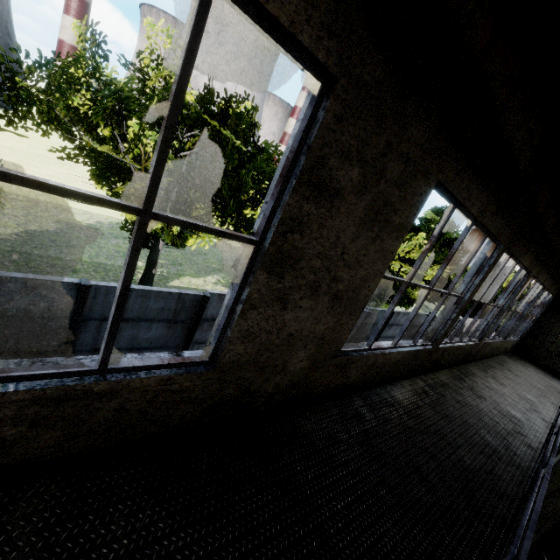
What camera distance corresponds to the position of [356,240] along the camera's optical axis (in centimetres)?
299

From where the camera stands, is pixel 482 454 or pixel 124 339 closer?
pixel 482 454

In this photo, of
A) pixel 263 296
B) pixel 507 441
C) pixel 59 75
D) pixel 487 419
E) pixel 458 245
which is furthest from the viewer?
pixel 59 75

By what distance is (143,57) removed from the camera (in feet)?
32.1

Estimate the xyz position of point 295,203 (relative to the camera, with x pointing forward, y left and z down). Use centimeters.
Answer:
(230, -13, -63)

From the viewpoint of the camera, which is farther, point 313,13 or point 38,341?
point 38,341

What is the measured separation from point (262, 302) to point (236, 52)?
7541 cm

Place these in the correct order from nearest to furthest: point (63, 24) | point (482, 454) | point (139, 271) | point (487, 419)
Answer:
point (482, 454) < point (487, 419) < point (139, 271) < point (63, 24)

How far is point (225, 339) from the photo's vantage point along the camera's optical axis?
8.77 feet

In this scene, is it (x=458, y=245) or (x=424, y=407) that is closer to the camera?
(x=458, y=245)

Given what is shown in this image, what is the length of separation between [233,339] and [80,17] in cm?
7656

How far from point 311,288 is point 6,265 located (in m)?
14.3

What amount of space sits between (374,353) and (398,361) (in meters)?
1.23

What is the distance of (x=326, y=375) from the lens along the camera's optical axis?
4156mm

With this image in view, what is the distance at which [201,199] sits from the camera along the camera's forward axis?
10.7m

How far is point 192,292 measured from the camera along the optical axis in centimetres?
768

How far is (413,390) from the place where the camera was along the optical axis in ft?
20.3

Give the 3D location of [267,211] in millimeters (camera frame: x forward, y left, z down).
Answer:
(2320, 105, -569)

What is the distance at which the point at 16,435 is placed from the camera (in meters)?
1.94

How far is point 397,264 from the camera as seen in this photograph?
16266mm

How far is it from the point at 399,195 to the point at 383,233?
0.43 metres

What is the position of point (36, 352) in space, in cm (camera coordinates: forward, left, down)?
(623, 542, 161)

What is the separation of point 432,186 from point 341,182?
152 cm
